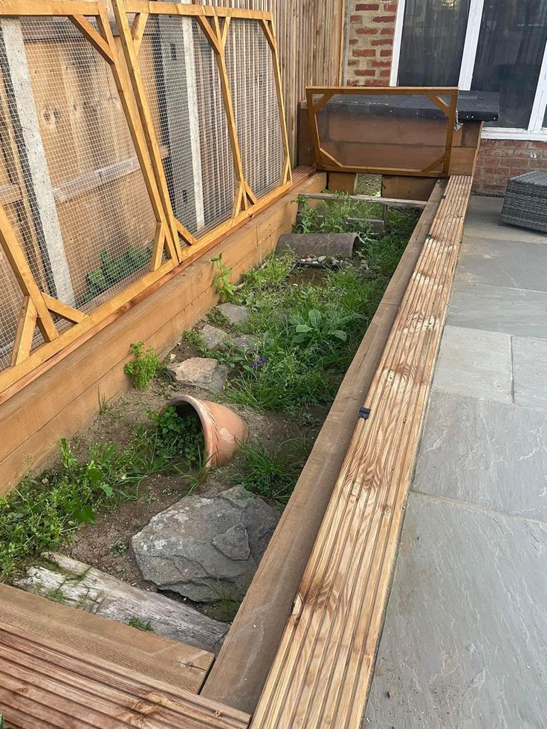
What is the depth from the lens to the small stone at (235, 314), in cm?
368.8
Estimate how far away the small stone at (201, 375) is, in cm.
301.4
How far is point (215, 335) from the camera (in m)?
3.392
